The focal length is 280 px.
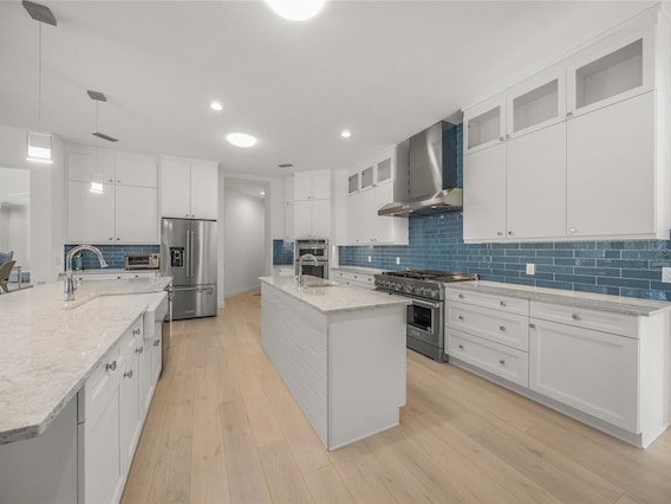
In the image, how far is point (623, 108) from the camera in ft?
6.51

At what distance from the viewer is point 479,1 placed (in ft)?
5.80

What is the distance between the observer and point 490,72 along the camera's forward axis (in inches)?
98.5

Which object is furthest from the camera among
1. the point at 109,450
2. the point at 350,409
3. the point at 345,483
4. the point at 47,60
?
the point at 47,60

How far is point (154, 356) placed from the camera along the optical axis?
89.7 inches

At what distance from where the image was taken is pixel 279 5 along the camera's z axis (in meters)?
1.53

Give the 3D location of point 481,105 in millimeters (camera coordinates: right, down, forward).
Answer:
(1513, -1519, 2926)

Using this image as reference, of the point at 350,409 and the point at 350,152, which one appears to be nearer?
the point at 350,409

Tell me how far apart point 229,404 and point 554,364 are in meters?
2.54

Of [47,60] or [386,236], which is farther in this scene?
[386,236]

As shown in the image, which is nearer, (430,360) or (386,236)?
(430,360)

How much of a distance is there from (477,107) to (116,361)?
12.0ft

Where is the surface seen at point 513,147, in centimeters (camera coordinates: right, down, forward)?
(166, -98, 264)

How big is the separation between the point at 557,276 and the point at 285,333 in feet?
8.31

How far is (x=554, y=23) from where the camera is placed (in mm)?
1963

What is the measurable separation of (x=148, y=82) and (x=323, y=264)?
3.71 m

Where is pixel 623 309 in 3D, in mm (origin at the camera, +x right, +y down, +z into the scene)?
(1807, 361, 1797)

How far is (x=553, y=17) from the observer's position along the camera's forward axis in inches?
75.3

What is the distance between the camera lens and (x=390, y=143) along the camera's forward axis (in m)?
4.20

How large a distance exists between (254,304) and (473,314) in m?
4.66

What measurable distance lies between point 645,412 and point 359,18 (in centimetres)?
315

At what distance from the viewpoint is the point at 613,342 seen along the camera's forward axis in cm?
185

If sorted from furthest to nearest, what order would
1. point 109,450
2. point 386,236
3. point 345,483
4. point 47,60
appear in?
point 386,236
point 47,60
point 345,483
point 109,450
